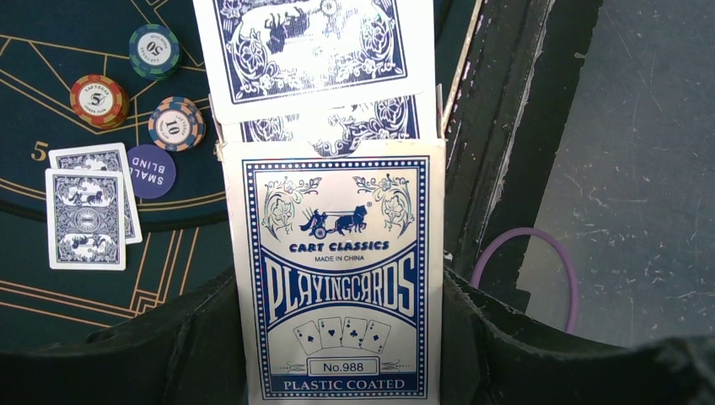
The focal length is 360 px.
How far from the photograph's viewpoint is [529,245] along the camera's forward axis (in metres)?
0.356

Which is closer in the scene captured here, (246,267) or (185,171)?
(246,267)

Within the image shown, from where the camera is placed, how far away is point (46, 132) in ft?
1.007

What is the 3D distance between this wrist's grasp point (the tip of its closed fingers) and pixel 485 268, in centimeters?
24.5

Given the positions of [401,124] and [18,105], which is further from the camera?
[18,105]

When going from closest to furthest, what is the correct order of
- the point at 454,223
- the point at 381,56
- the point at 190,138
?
the point at 381,56
the point at 190,138
the point at 454,223

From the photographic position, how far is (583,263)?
363 millimetres

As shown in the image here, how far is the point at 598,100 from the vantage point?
353mm

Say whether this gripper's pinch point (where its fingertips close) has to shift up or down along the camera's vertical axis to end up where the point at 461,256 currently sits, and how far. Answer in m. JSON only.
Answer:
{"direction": "down", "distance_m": 0.026}

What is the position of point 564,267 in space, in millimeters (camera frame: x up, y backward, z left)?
(-62, -361, -202)

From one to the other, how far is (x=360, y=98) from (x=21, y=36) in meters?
0.364

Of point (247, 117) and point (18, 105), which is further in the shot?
point (18, 105)

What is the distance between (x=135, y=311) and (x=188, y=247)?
0.252 ft

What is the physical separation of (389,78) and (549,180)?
306mm

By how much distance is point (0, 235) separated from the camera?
1.023ft

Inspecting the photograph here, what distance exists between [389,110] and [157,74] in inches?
10.93

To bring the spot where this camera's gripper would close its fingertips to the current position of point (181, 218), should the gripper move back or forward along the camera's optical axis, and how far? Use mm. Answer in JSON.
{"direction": "forward", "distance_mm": 175}

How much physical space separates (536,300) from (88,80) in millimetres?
450

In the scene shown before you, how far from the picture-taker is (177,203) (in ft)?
1.057

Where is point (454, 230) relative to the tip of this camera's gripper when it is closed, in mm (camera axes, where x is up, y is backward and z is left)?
(0, -203, -96)

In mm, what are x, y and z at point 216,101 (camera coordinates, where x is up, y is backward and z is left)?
(29, -102, 42)

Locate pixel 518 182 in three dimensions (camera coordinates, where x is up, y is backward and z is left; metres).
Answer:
(0.022, -0.351, -0.151)

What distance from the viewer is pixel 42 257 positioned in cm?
31.7

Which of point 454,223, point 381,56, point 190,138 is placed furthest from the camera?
point 454,223

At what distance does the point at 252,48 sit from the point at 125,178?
0.902ft

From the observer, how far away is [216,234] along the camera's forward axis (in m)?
0.329

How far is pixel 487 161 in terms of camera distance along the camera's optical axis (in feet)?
1.144
